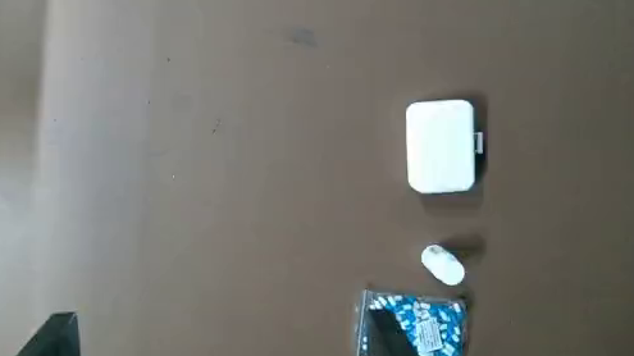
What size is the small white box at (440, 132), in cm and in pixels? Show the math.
Actual size ≈ 10.8 cm
Edge pixels: (439, 100), (443, 192)
Size in pixels = √((443 − 439)² + (192 − 100)²) = 92 px
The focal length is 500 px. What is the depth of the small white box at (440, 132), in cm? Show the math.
Depth = focal length × actual size / size in pixels = 500 × 10.8 / 92 = 58.7 cm
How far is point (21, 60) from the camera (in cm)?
58.8
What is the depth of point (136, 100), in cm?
59.6
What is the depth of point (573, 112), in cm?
61.0
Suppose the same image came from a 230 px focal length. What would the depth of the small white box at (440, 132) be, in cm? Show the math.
Depth = focal length × actual size / size in pixels = 230 × 10.8 / 92 = 27.0 cm
